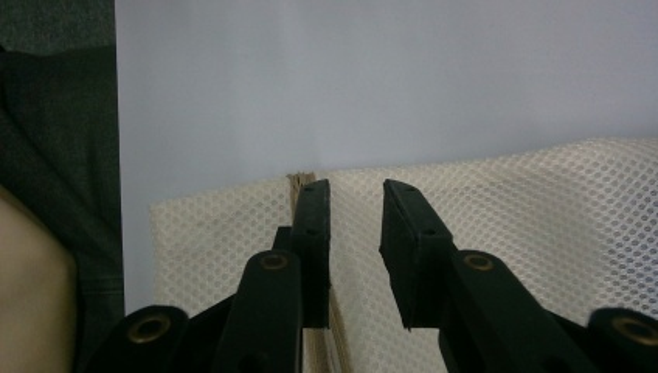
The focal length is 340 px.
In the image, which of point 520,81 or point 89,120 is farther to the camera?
point 89,120

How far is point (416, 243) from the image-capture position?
7.4cm

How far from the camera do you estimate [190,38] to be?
0.168 m

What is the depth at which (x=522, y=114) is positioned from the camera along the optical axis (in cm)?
18.6

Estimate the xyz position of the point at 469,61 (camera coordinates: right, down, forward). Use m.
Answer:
(0.079, -0.070, 0.188)

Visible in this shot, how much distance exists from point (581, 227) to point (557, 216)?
0.035 ft

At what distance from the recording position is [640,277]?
15.1cm

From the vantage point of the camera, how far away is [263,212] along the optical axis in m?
0.148

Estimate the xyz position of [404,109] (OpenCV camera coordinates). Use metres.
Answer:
(0.040, -0.040, 0.176)

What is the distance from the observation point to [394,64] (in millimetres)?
181

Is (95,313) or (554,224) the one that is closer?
(554,224)

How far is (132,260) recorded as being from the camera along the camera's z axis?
14.5cm

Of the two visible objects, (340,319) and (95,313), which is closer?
(340,319)

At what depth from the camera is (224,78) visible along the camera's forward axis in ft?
0.545

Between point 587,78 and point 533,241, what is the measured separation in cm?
11.1

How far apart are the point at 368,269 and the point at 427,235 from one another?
0.078 meters

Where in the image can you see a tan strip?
[298,182]

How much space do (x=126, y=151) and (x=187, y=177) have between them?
0.030m
